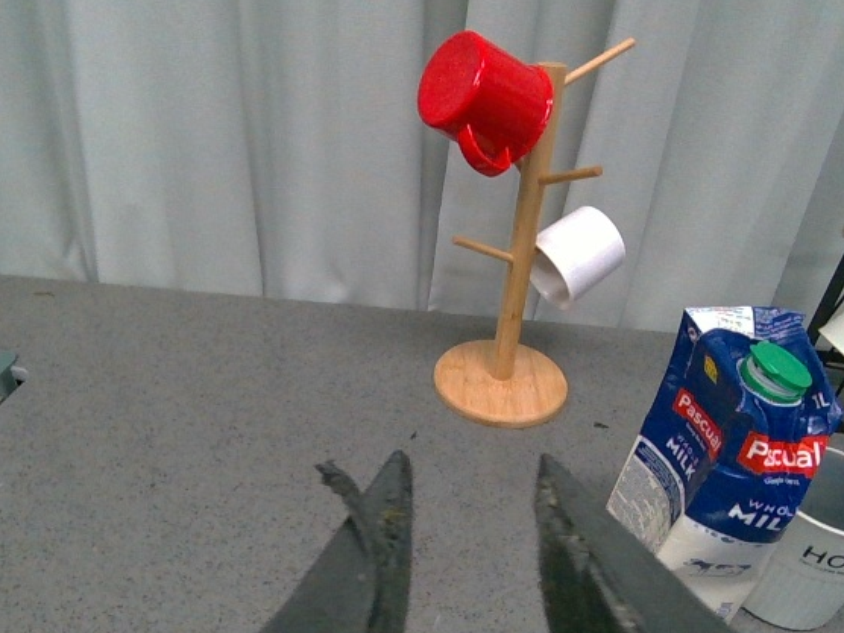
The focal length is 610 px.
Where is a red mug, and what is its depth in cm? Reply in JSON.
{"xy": [489, 100], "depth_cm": 39.7}
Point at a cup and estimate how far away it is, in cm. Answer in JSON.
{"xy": [837, 548], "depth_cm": 34.3}
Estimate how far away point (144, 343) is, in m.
0.626
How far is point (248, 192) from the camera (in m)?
0.659
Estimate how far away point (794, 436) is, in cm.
29.0
